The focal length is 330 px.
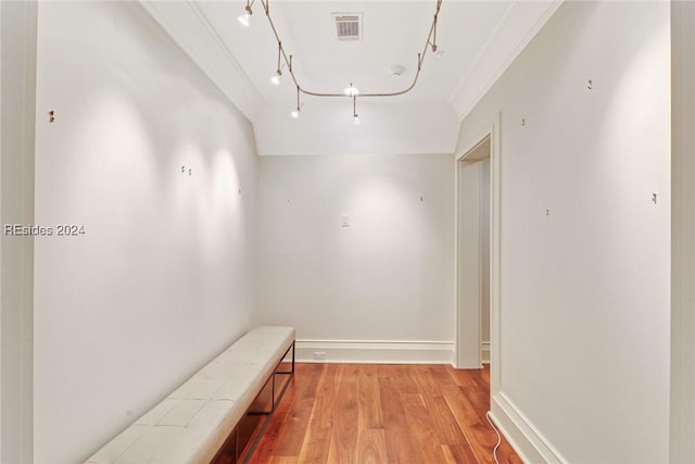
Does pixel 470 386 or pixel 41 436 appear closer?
pixel 41 436

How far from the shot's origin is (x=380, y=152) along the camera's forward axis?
3.70 meters

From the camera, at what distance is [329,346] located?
3713mm

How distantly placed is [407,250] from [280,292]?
1498 millimetres

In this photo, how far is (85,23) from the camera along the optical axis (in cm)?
135

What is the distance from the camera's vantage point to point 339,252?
3746mm

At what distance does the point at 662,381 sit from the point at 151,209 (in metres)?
2.26

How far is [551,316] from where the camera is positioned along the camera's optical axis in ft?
5.74

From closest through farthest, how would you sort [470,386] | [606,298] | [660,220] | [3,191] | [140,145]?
[3,191] → [660,220] → [606,298] → [140,145] → [470,386]

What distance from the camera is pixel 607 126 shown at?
53.2 inches

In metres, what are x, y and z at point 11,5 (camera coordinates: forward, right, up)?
(0.45, -0.45, 0.30)

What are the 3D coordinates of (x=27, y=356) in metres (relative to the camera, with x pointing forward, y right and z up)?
(0.50, -0.48, -0.19)

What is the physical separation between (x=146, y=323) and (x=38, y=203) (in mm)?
795

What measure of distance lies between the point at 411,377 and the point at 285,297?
1.57 meters

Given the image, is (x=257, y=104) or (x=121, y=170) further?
(x=257, y=104)

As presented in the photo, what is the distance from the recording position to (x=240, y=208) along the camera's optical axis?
10.5 feet

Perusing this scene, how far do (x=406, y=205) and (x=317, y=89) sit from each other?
1522mm

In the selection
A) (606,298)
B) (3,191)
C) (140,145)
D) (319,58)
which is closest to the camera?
(3,191)

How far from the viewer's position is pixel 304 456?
2.07m

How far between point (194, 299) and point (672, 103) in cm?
237

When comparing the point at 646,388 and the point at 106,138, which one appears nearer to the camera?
the point at 646,388

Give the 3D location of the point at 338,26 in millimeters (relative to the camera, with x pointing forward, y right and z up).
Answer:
(2148, -59, 1318)

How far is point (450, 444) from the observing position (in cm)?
220
